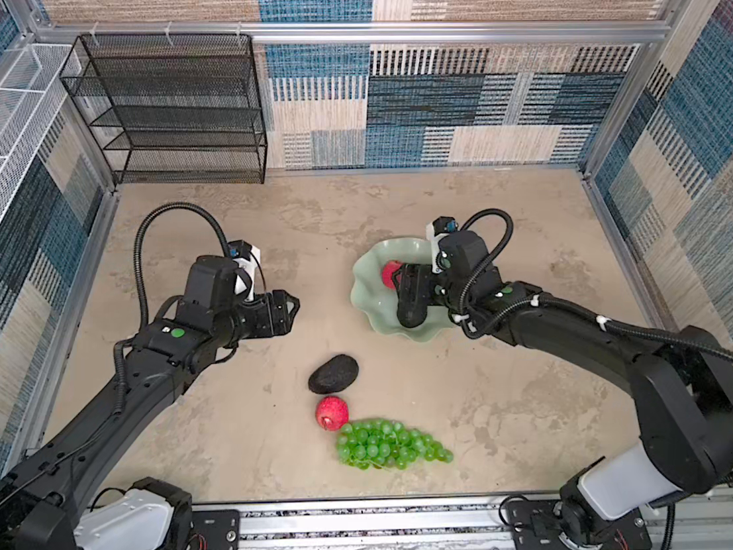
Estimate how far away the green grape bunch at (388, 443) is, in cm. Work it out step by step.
Edges: (336, 443), (439, 443)
Physical span ~ 17.1 cm
Span in the image = 439 - 336 = 103 px
Focal length ~ 500 px
Distance = focal length * physical span / span in the image = 500 * 17.1 / 103 = 83.0 cm
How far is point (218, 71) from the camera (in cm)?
105.4
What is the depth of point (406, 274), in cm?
82.8
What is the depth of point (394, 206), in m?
1.166
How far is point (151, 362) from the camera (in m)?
0.553
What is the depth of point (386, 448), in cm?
78.2
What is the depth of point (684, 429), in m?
0.447
